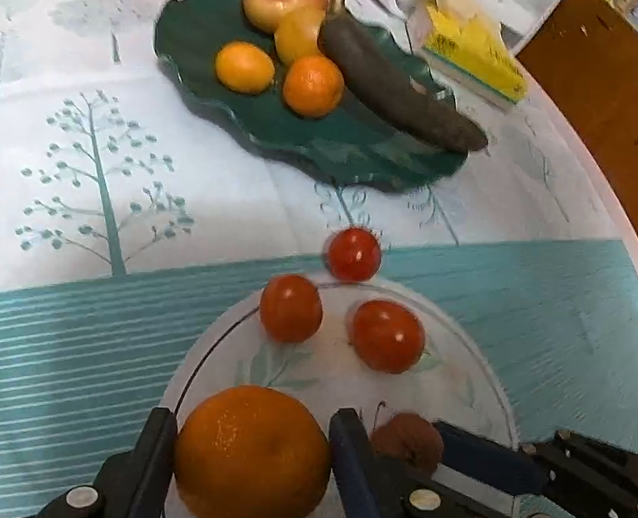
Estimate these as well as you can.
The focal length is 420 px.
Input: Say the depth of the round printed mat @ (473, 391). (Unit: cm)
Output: 22
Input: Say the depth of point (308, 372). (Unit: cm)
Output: 18
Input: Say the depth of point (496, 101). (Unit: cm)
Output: 44
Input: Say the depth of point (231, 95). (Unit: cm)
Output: 24
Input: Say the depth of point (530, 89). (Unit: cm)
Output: 58
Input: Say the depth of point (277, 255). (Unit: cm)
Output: 20
